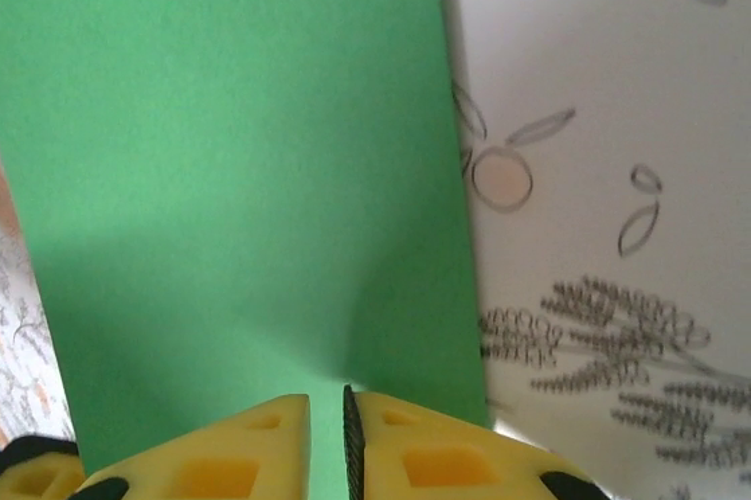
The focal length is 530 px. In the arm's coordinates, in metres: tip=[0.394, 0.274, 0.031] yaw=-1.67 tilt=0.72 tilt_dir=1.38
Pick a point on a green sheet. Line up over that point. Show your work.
Green sheet: pixel (211, 74)
Going straight down, the gripper lands at: (360, 391)
Error right in the picture ≈ -0.032 m
Error up in the picture ≈ 0.056 m
Picture right, in the arm's axes = (cos(yaw), sin(yaw)) = (cos(-1.67), sin(-1.67)) = (-0.099, -0.995)
Picture up, in the arm's axes = (-sin(yaw), cos(yaw)) = (0.995, -0.099)
Move = error right × picture right + error up × picture up = -0.032 × (-0.099, -0.995) + 0.056 × (0.995, -0.099) = (0.059, 0.026) m
Target = tip + move = (0.394, 0.274) + (0.059, 0.026) = (0.453, 0.300) m
Distance to move = √(0.059² + 0.026²) = 0.064 m
Already lined up (within 0.02 m)? 0.064 ≥ 0.02, so no
